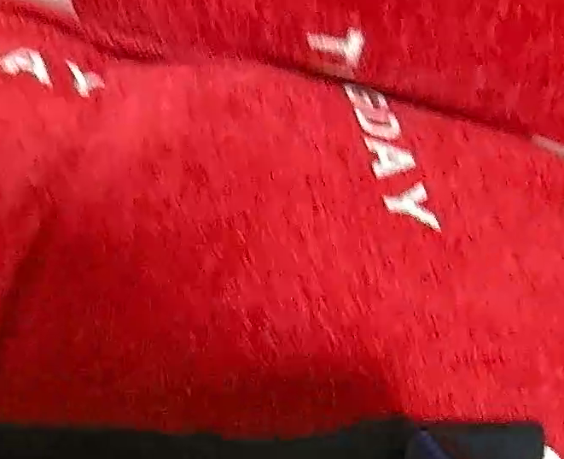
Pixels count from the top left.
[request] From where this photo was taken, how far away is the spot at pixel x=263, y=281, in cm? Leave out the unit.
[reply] 23.1
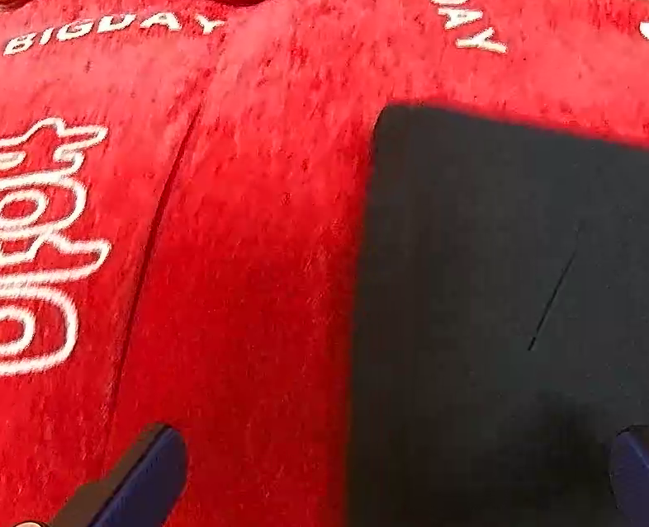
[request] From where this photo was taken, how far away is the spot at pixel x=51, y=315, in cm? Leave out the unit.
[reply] 22.5
